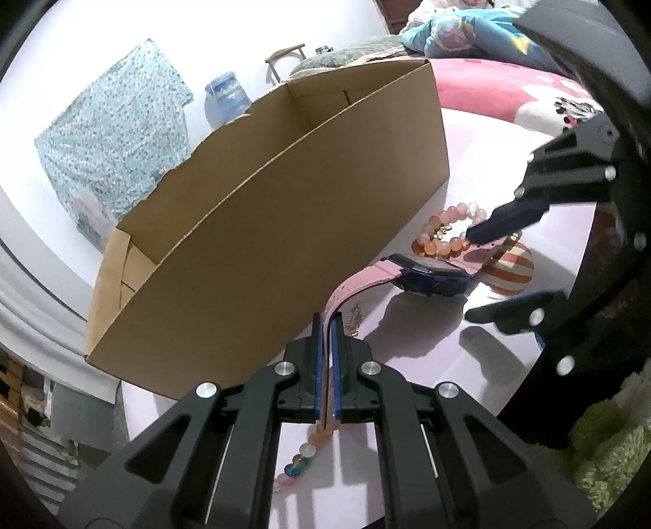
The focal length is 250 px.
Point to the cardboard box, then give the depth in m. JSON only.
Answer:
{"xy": [285, 228], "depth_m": 0.131}

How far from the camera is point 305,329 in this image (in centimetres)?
17.9

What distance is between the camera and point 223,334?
136mm

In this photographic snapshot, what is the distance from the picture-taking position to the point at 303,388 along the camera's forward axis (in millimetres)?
74

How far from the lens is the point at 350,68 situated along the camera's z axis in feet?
0.64

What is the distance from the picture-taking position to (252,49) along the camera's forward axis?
1.44 meters

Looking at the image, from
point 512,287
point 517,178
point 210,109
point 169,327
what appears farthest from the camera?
point 210,109

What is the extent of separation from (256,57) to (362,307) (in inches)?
88.07

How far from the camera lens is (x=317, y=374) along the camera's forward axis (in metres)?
0.08

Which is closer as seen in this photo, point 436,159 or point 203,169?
point 436,159

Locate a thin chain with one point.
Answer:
(354, 317)

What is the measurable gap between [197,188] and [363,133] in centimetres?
24.2

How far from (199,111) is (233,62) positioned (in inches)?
19.47

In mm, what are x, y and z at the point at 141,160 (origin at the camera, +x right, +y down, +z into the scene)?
(-1394, -739, 1385)

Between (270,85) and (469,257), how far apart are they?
87.47 inches

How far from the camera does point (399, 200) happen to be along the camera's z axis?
18.4 cm

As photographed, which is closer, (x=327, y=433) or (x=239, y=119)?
(x=327, y=433)

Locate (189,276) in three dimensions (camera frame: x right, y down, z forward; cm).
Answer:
(-6.6, 0.8, 10.7)

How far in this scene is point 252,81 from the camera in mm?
1608
